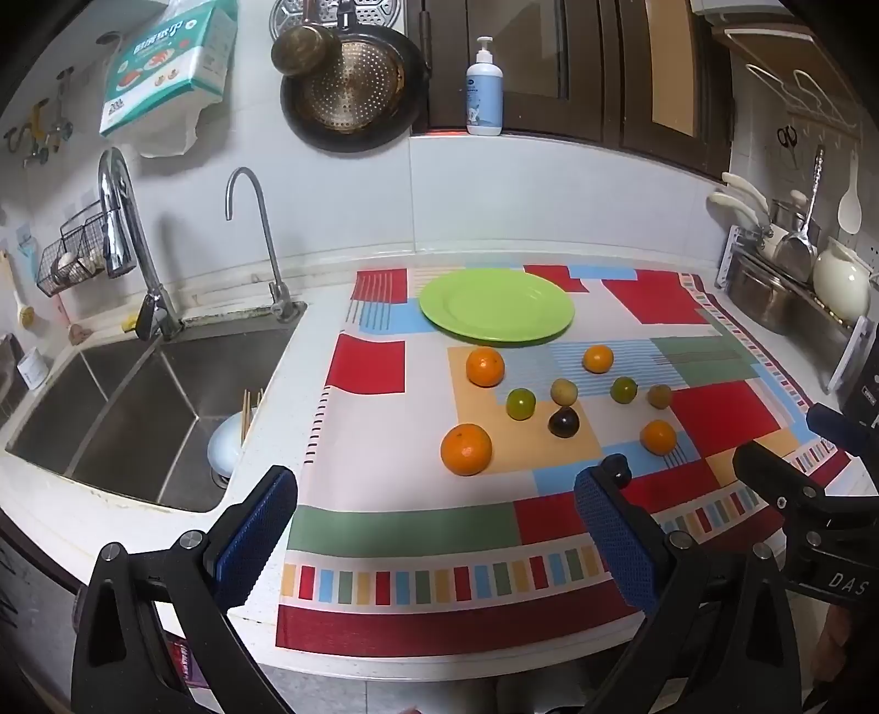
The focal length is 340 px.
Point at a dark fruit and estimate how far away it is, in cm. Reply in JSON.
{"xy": [563, 422], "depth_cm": 28.0}
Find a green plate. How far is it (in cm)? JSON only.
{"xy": [480, 303], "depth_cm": 48.1}
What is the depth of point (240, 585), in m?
0.062
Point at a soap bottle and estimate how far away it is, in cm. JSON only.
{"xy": [480, 100], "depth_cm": 39.9}
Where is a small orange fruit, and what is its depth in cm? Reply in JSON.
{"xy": [465, 450], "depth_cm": 25.0}
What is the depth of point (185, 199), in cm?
43.8
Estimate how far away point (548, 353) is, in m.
0.389
